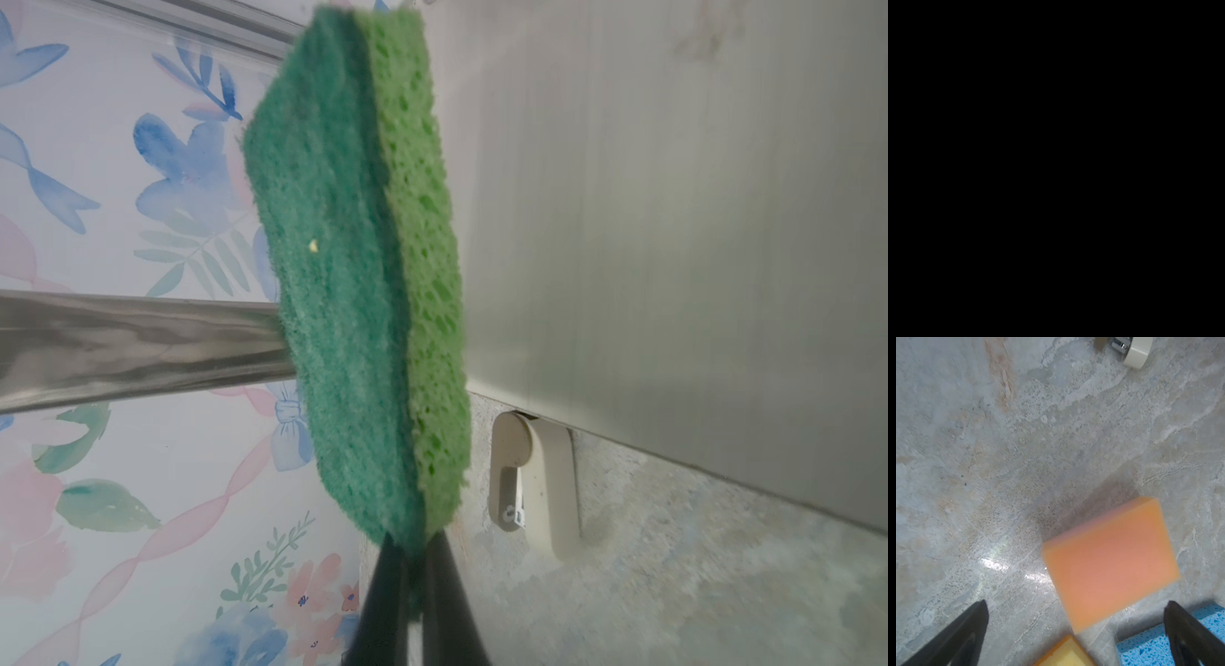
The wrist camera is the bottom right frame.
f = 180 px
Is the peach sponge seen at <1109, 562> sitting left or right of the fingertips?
right

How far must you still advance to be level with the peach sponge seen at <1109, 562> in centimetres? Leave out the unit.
5

